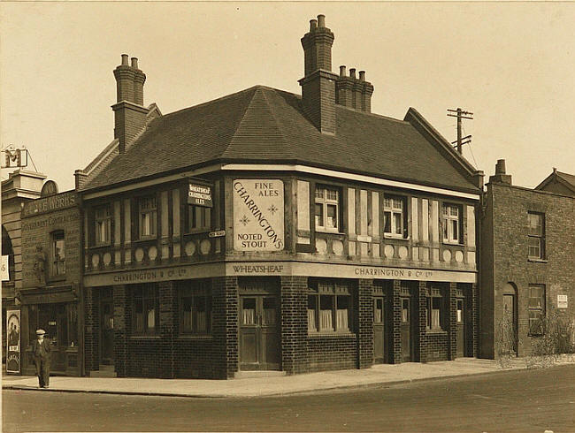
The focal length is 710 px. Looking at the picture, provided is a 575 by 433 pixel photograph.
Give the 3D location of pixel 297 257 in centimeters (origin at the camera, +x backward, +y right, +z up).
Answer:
(-1998, 28, -115)

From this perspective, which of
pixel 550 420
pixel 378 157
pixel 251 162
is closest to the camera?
pixel 550 420

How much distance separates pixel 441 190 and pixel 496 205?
107 inches

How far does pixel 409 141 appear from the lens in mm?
26969

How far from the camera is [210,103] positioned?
83.0 ft

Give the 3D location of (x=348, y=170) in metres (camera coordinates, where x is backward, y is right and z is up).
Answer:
(-21.31, 1.81, 1.38)

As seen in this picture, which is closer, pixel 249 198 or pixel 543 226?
pixel 249 198

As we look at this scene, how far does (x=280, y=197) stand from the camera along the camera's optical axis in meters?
20.0

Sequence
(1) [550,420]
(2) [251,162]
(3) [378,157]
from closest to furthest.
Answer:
(1) [550,420] → (2) [251,162] → (3) [378,157]

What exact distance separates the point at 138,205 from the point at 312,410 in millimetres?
11964

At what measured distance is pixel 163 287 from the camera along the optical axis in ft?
71.4

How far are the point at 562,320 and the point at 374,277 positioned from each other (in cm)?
992

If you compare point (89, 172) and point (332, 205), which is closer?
point (332, 205)

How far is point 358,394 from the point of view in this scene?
1603 centimetres

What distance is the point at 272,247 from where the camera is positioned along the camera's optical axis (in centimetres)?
1989

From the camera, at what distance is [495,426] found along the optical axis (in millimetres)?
10812

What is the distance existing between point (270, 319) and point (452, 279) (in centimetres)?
783

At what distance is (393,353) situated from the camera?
22.6 m

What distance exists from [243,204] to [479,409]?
9381 millimetres

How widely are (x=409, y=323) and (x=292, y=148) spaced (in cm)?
748

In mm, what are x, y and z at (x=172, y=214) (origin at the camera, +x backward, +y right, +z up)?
(-21641, -3468, 67)

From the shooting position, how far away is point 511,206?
26281mm
